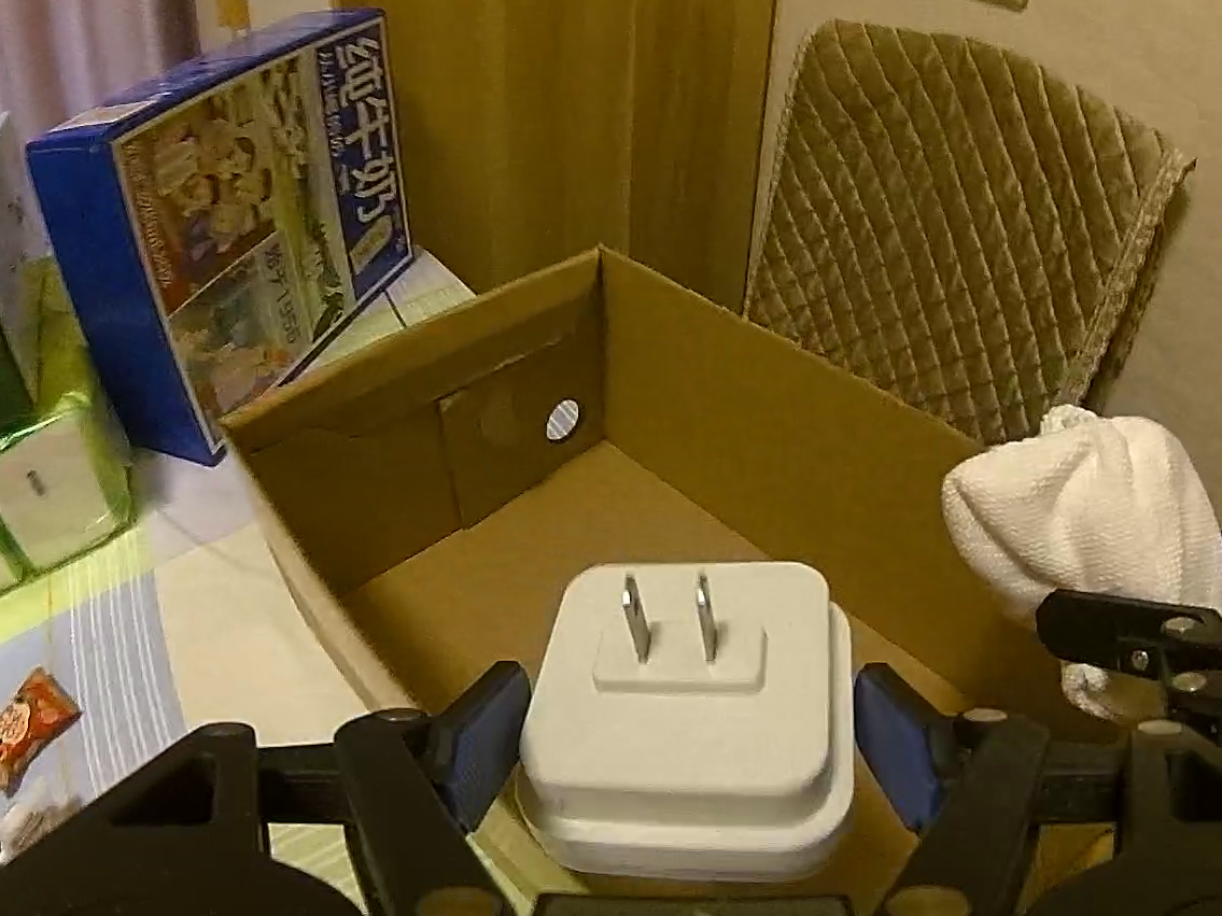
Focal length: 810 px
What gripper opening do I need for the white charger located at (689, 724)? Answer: around 54 mm
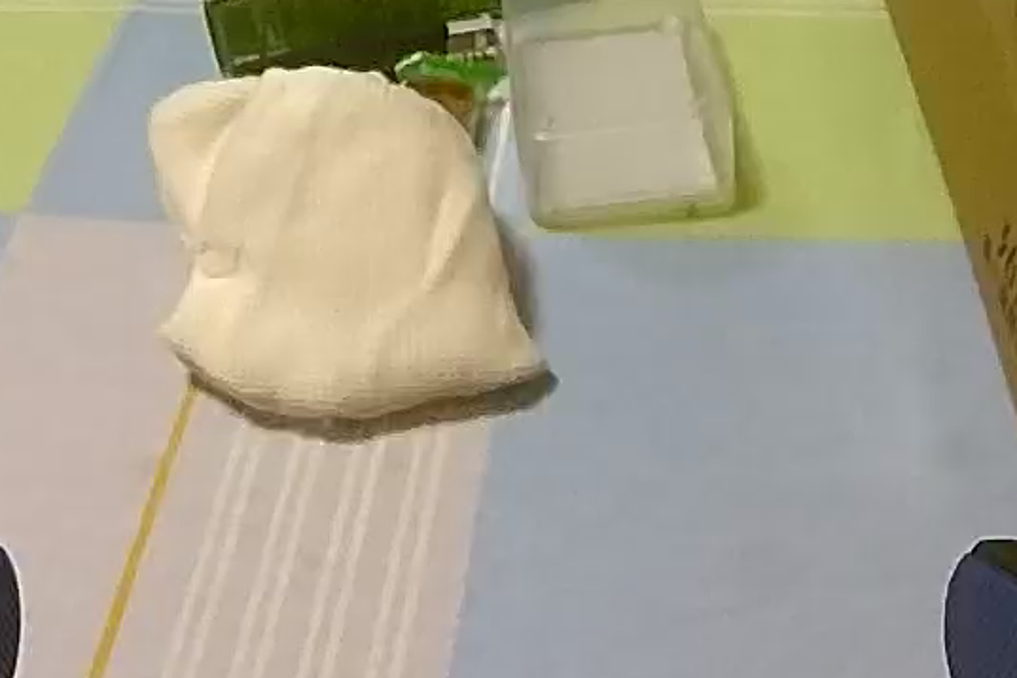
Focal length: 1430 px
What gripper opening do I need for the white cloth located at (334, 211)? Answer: around 73 mm
